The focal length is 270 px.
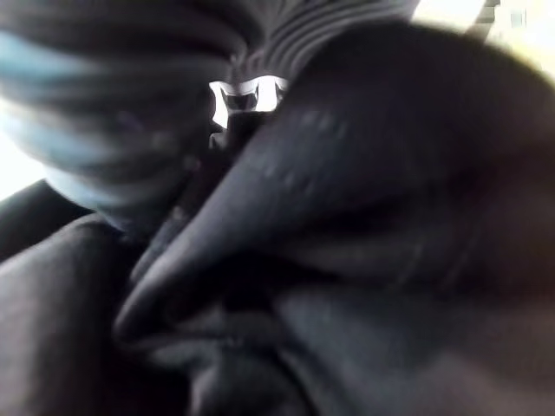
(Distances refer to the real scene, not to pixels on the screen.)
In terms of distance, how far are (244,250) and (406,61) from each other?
0.05 m

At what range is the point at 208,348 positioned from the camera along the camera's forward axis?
80 mm

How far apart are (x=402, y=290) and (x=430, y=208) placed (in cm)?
2.1

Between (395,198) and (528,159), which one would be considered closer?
(528,159)

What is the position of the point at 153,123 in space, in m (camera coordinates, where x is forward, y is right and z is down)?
(0.067, -0.027, -0.024)

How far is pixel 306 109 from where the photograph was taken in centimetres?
5.5

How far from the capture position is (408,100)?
0.194 feet

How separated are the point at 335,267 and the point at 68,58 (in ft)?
0.25

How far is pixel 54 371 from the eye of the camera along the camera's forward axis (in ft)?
0.22

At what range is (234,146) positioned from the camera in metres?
0.08

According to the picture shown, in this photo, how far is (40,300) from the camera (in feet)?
0.26

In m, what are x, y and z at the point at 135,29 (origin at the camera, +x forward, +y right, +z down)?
(0.059, -0.028, -0.041)

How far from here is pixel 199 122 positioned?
2.81 inches

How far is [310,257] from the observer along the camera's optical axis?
6.0cm

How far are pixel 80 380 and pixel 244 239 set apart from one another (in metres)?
0.05

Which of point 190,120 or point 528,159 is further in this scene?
point 190,120

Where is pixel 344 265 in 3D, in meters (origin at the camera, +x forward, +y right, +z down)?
(0.065, 0.019, 0.010)

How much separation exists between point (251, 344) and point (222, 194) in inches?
1.78

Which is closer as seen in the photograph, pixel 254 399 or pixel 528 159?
pixel 528 159

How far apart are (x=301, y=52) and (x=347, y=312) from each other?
8.3cm

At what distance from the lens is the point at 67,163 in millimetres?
81
